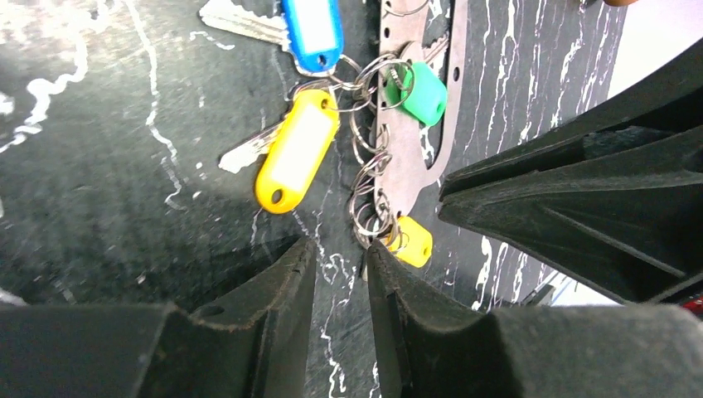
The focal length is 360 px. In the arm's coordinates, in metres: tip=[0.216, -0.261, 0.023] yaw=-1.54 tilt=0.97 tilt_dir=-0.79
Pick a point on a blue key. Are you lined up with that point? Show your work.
Blue key: at (311, 34)
Where the gripper would land, going straight down: (321, 238)
Offset right in the image ~ -0.010 m
Offset up in the image ~ 0.080 m
Image right, in the arm's axes = (cos(yaw), sin(yaw)) = (cos(-1.54), sin(-1.54)) = (0.031, -1.000)
Image up, in the arm's axes = (-sin(yaw), cos(yaw)) = (1.000, 0.031)
Move = offset right * image right + offset up * image up = -0.010 * (0.031, -1.000) + 0.080 * (1.000, 0.031) = (0.080, 0.012) m
Goal = tip + move = (0.216, -0.261) + (0.080, 0.012) = (0.296, -0.249) m
Length of the move = sqrt(0.080**2 + 0.012**2) = 0.081 m
Lined up (within 0.02 m)? 0.081 >= 0.02, so no
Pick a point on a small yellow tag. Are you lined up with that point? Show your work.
Small yellow tag: at (409, 240)
Where the gripper would land, going straight down: (321, 238)
Offset right in the image ~ 0.059 m
Offset up in the image ~ -0.017 m
Image right, in the arm's axes = (cos(yaw), sin(yaw)) = (cos(-1.54), sin(-1.54)) = (0.031, -1.000)
Image up, in the arm's axes = (-sin(yaw), cos(yaw)) = (1.000, 0.031)
Move = offset right * image right + offset up * image up = 0.059 * (0.031, -1.000) + (-0.017) * (1.000, 0.031) = (-0.015, -0.060) m
Goal = tip + move = (0.216, -0.261) + (-0.015, -0.060) = (0.201, -0.321) m
Length of the move = sqrt((-0.015)**2 + (-0.060)**2) = 0.062 m
Lined up (within 0.02 m)? 0.062 >= 0.02, so no
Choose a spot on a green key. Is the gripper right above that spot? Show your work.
Green key: at (420, 93)
Where the gripper would land, going straight down: (321, 238)
Offset right in the image ~ 0.055 m
Offset up in the image ~ 0.061 m
Image right, in the arm's axes = (cos(yaw), sin(yaw)) = (cos(-1.54), sin(-1.54)) = (0.031, -1.000)
Image up, in the arm's axes = (-sin(yaw), cos(yaw)) = (1.000, 0.031)
Move = offset right * image right + offset up * image up = 0.055 * (0.031, -1.000) + 0.061 * (1.000, 0.031) = (0.063, -0.053) m
Goal = tip + move = (0.216, -0.261) + (0.063, -0.053) = (0.279, -0.314) m
Length of the move = sqrt(0.063**2 + (-0.053)**2) = 0.082 m
Lined up (within 0.02 m)? 0.082 >= 0.02, so no
